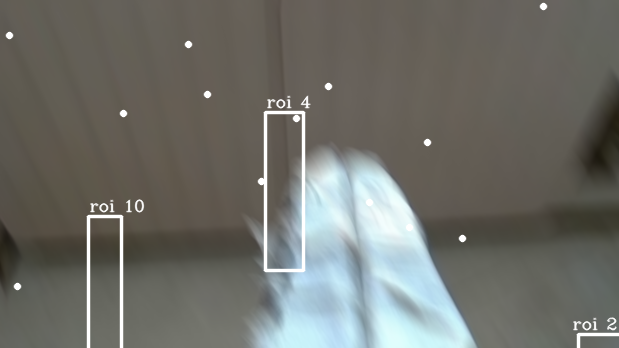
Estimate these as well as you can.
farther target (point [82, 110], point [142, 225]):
point [142, 225]
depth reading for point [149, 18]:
24.8 inches
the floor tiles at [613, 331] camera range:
33.5 inches
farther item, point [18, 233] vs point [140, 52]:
point [18, 233]
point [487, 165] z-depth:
32.8 inches
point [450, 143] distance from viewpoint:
31.4 inches
